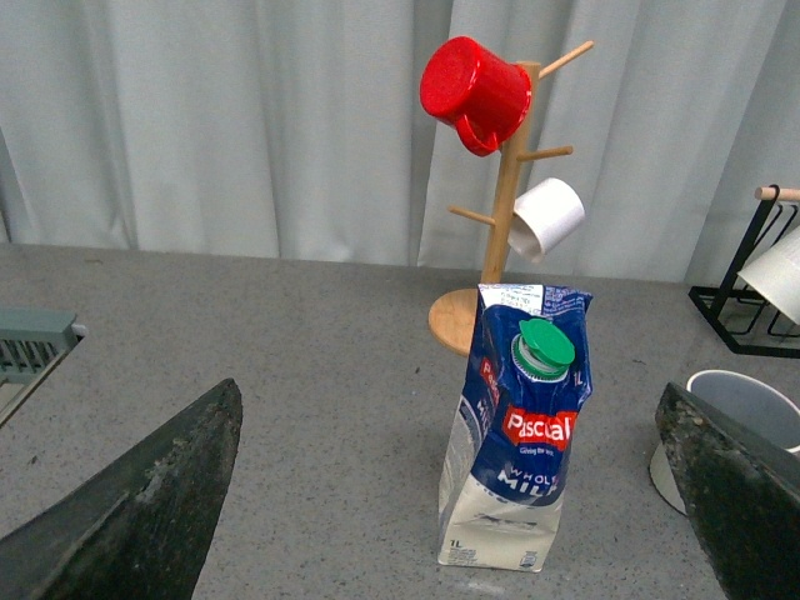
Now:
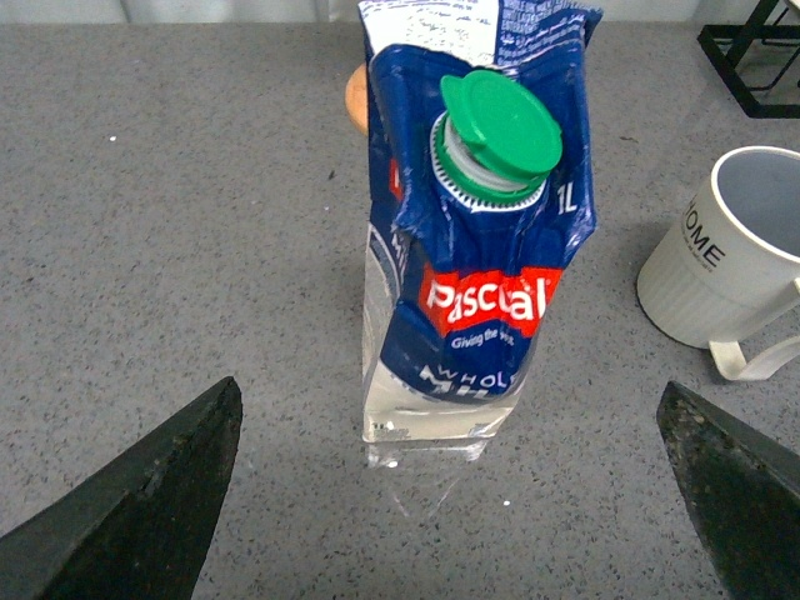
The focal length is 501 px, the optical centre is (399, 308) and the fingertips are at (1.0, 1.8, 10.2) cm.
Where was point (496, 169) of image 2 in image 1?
[544, 361]
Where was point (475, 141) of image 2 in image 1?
[534, 348]
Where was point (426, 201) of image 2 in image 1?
[510, 373]
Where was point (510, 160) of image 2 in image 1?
[551, 357]
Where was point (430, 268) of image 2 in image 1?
[511, 405]
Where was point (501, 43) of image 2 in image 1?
[545, 305]
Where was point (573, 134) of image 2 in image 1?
[580, 348]
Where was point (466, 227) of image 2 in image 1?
[528, 389]
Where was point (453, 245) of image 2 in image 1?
[522, 396]
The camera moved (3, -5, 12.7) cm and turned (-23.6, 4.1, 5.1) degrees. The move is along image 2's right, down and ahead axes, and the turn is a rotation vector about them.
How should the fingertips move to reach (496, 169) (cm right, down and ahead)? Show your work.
In image 1: (544, 361)
Lens distortion: small
Corrected for the turn = (544, 361) rotated by (23.6, -4.1, -5.1) degrees = (506, 138)
Shift in y = 138 - 169 = -31 px
Pixels from centre = 138 - 308 = -170 px
Depth = (focal length * move down - pixels from centre * move ahead) / shift = (501 * (-5) - (-170) * 12.7) / (-31) = (-2505 - (-2159)) / (-31) = -346 / (-31) = 11.2 cm
Right of the camera = (x - centre x) * depth / focal length = (496 - 399) * 11.2 / 501 = 2.2 cm
Down from the camera = (y - centre y) * depth / focal length = (169 - 308) * 11.2 / 501 = -3.1 cm
From the fingertips = (right, down, depth) - fingertips = (2.2, -3.1, 11.2) - (1.0, 1.8, 10.2) = (1.2, -4.9, 1.0) cm
Would closing now pinch that exact spot? no
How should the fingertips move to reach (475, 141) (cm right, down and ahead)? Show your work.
In image 1: (534, 348)
Lens distortion: small, but the point shifts too little to triangulate reliably
Depth by eye ~ 11.0 cm
Right of the camera = (x - centre x) * depth / focal length = (475 - 399) * 11.0 / 501 = 1.7 cm
Down from the camera = (y - centre y) * depth / focal length = (141 - 308) * 11.0 / 501 = -3.7 cm
From the fingertips = (right, down, depth) - fingertips = (1.7, -3.7, 11.0) - (1.0, 1.8, 10.2) = (0.7, -5.5, 0.8) cm
Would closing now pinch that exact spot? no
